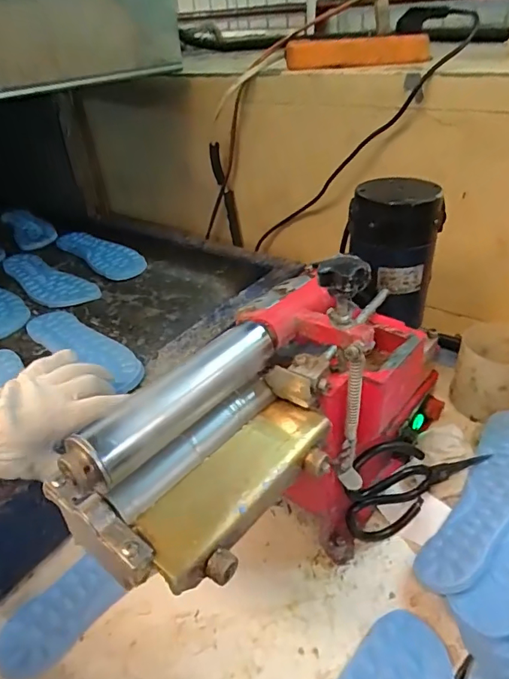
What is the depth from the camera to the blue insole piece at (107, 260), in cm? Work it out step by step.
Edge pixels: (56, 240), (144, 271)
Actual span across the line of sight ≈ 17.0 cm
Span in pixels = √((144 - 56)² + (271 - 240)²) = 93 px
Focal length ≈ 470 px
Distance from the camera = focal length · actual span / span in pixels = 470 · 17.0 / 93 = 85.9 cm
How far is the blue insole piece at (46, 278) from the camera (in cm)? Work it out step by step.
Edge pixels: (8, 258), (96, 300)
Actual span across the line of sight ≈ 16.4 cm
Span in pixels = √((96 - 8)² + (300 - 258)²) = 98 px
Distance from the camera = focal length · actual span / span in pixels = 470 · 16.4 / 98 = 78.7 cm
